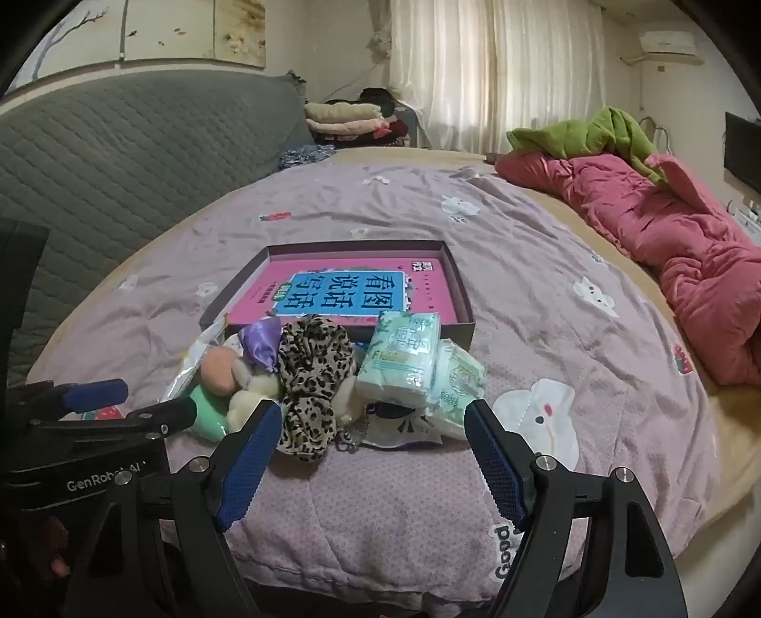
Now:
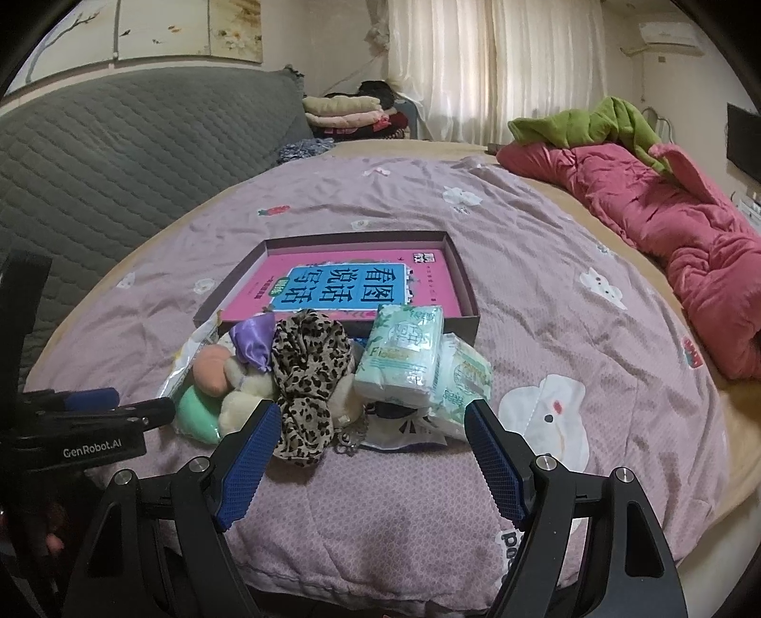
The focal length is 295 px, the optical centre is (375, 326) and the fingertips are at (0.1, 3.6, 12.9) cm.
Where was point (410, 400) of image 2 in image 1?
[409, 400]
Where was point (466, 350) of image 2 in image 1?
[462, 355]
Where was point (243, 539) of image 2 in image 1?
[246, 533]
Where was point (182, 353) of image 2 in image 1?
[190, 354]
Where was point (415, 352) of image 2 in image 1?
[413, 356]
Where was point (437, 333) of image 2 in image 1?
[435, 338]
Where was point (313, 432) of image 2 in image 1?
[317, 429]
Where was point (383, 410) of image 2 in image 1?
[382, 409]
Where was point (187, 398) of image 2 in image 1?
[194, 397]
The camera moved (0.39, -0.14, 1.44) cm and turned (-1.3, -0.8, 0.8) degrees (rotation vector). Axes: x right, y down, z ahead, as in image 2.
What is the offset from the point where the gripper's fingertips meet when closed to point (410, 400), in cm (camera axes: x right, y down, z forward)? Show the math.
Match in image 1: (409, 400)
Lens distortion: small
Without the rotation = (409, 400) rotated by (1.3, 0.8, -0.8) degrees = (414, 393)
Shift in y = 393 - 400 = -7 px, too small to triangulate
Estimated depth: about 19.0 cm
Right of the camera = (x - centre x) * depth / focal length = (410 - 375) * 19.0 / 295 = 2.3 cm
Down from the camera = (y - centre y) * depth / focal length = (400 - 326) * 19.0 / 295 = 4.8 cm
From the fingertips = (right, down, depth) - fingertips = (2.3, 4.8, 19.0) - (0.1, 3.6, 12.9) = (2.2, 1.2, 6.1) cm
If I closed now, would that point be between the fingertips? no
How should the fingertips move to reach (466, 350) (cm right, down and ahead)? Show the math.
Match in image 1: (462, 355)
Lens distortion: small
Without the rotation = (462, 355) rotated by (1.3, 0.8, -0.8) degrees = (467, 347)
Shift in y = 347 - 350 = -3 px, too small to triangulate
Estimated depth: about 22.8 cm
Right of the camera: about 7.3 cm
Down from the camera: about 2.0 cm
From the fingertips = (right, down, depth) - fingertips = (7.3, 2.0, 22.8) - (0.1, 3.6, 12.9) = (7.2, -1.6, 9.9) cm
If I closed now, would that point be between the fingertips? no
